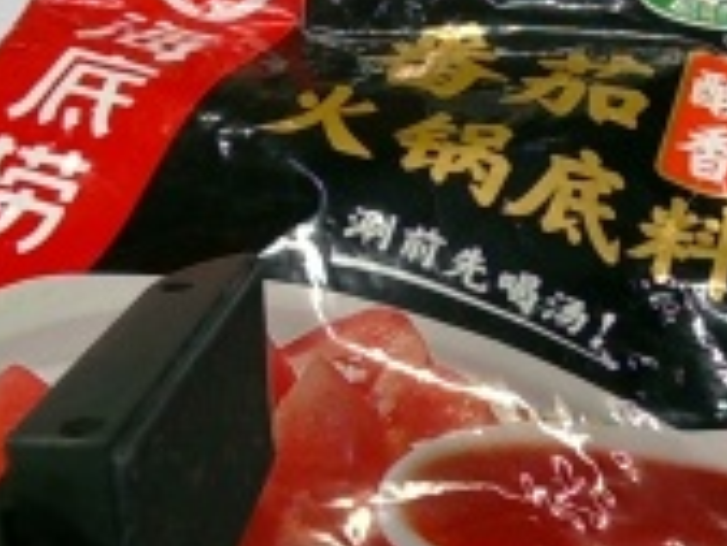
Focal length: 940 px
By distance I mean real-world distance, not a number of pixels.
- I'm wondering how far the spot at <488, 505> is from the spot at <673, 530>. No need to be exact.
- roughly 2 cm
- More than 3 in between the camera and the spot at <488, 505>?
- Yep
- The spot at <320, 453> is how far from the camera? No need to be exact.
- Somewhere near 12 cm.
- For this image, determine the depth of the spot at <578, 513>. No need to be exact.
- Looks like 11 cm.
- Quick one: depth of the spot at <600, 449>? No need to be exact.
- It's 12 cm away.
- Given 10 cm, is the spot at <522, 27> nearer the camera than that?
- Nope
